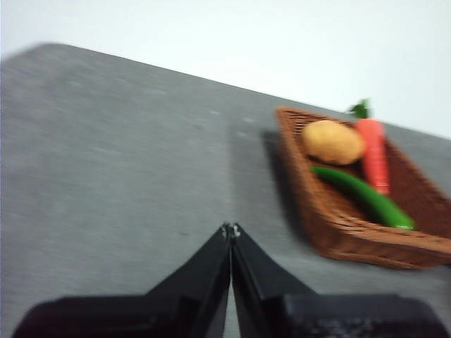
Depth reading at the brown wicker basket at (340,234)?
282 millimeters
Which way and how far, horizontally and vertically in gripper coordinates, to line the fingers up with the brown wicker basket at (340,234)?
right: 97 millimeters / down: 81 millimeters
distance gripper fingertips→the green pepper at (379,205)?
295 millimeters
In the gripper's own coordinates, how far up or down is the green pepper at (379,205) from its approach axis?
down: 98 millimeters
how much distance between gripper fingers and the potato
365 millimeters
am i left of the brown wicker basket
yep
